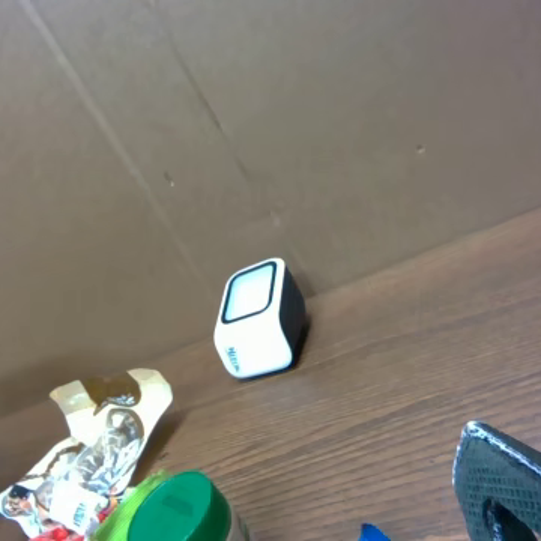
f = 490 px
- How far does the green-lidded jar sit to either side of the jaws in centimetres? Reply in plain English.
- Looks like 2.3 centimeters to the left.
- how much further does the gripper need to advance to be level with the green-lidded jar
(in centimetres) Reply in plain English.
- Around 14.3 centimeters forward.
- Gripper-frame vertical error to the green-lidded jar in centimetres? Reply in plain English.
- Nudge it 19.8 centimeters down.
